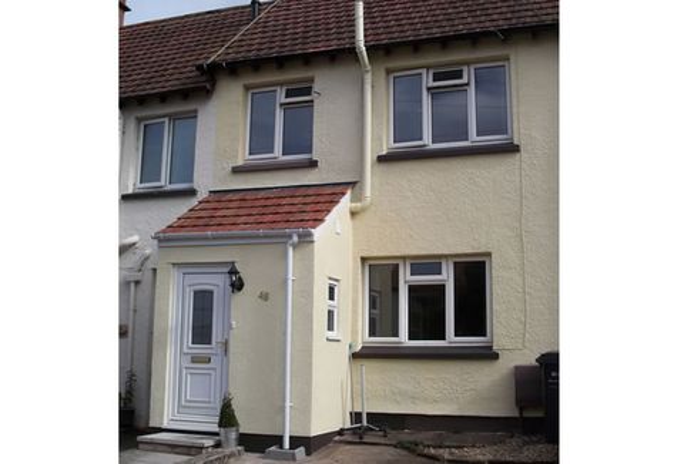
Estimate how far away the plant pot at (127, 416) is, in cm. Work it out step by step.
Opposite edges: (125, 407), (125, 428)
Real size ≈ 32.9 cm
Apparent size = 428 − 407 = 21 px
Focal length ≈ 730 px
Distance = focal length × real size / apparent size = 730 × 32.9 / 21 = 1143.7 cm
